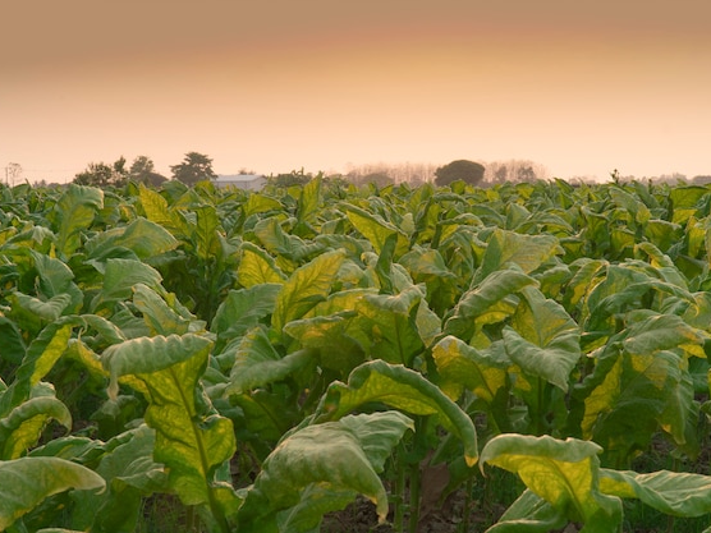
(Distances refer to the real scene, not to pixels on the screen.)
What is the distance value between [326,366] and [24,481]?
1.07 m

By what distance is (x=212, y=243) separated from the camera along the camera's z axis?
4.39m

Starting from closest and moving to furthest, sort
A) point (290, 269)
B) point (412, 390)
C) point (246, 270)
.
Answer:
point (412, 390)
point (246, 270)
point (290, 269)

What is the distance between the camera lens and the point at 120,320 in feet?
7.81

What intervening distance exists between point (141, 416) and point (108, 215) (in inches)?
143

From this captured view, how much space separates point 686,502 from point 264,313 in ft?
4.69

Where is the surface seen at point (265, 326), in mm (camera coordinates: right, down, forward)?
(-274, 183, 2305)

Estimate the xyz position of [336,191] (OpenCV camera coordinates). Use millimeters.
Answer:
(-273, -1110, 11143)

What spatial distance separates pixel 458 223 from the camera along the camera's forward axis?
14.7 feet

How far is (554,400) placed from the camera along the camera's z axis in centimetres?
198

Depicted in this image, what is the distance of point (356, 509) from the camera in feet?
11.7

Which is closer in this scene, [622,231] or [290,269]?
[290,269]

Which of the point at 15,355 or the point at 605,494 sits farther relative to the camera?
the point at 15,355

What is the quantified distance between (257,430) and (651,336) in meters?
1.04

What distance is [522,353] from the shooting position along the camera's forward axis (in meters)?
1.70

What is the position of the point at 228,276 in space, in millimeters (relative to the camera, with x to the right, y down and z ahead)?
(-751, 60, 4478)

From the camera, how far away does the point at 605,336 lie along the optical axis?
218 centimetres

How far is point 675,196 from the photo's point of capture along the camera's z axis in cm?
551

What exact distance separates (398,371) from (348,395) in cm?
14

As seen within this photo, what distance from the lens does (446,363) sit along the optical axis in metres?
1.91

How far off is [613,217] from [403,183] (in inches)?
216

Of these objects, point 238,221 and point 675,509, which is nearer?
point 675,509

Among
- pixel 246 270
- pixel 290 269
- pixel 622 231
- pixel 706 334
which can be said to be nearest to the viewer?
pixel 706 334
